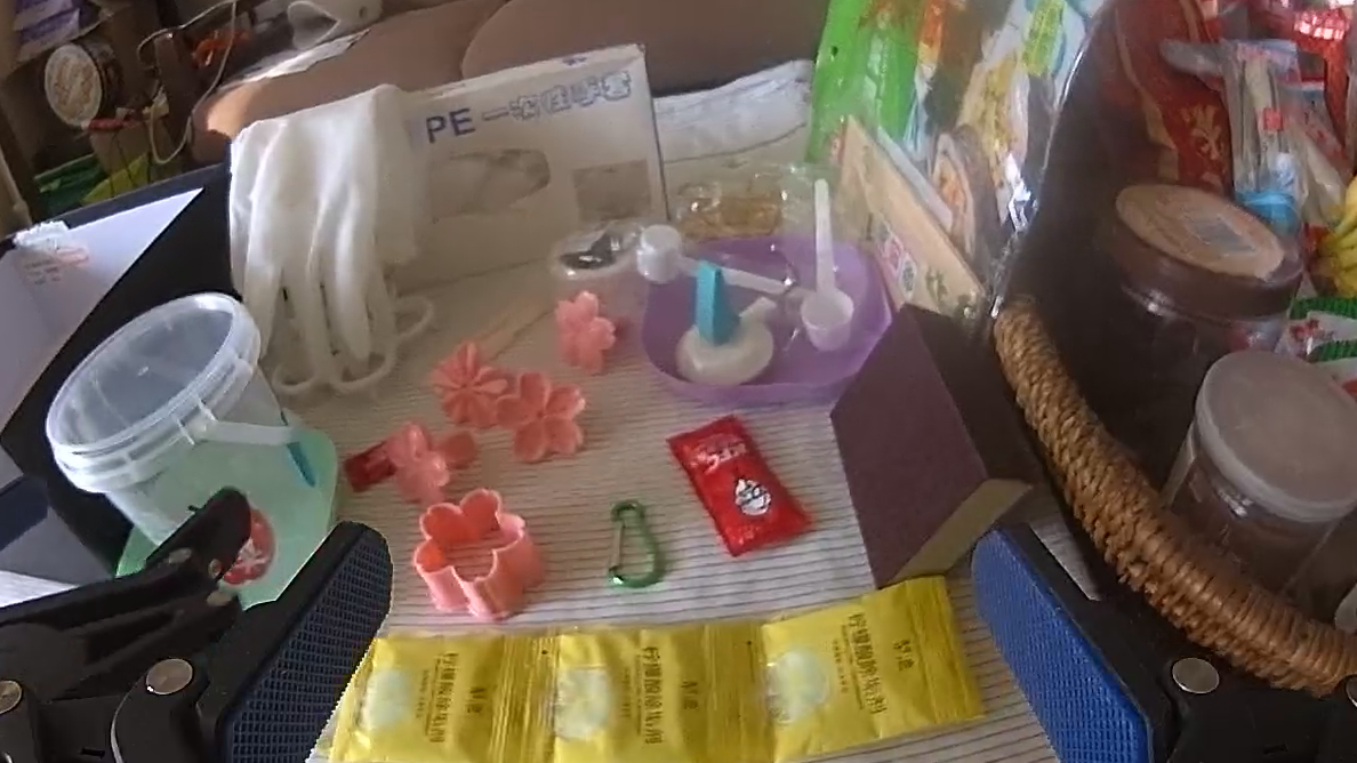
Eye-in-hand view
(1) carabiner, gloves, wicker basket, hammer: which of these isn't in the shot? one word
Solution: Hammer
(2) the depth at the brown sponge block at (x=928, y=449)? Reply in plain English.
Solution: Roughly 9.5 inches from the viewpoint.
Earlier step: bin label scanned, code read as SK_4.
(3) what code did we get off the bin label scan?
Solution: The bin label scan read SK_4.
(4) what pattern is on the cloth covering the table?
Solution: It has thin dark stripes on a pale background.
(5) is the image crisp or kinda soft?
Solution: It's a bit soft and hazy, with fine detail smeared.
